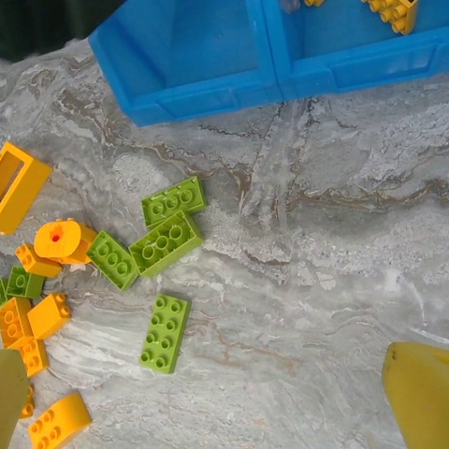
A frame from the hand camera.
The distance from the fingertips to the blue bin located at (179, 60) is 15.4 in.
The left/right displacement of the green brick located at (171, 311) relative to the tool tip is 1.0 in left.
With respect to the gripper tips, the lateral displacement of the orange brick located at (50, 313) is 6.0 in left.
